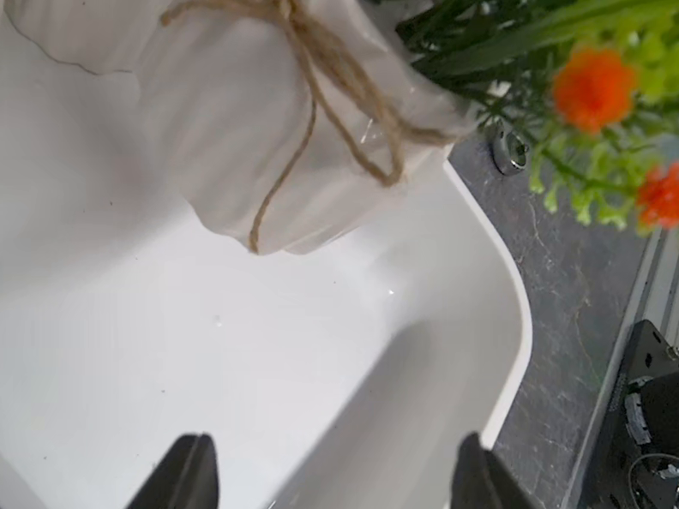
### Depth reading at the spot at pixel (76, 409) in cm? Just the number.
22.0

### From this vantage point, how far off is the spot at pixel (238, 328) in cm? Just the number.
29.7

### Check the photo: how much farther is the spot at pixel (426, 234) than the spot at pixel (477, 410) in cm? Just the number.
5.2

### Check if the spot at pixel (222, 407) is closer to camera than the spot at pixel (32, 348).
no

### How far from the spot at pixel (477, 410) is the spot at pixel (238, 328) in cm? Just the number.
12.3

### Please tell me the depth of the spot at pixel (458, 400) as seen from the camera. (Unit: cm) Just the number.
27.7

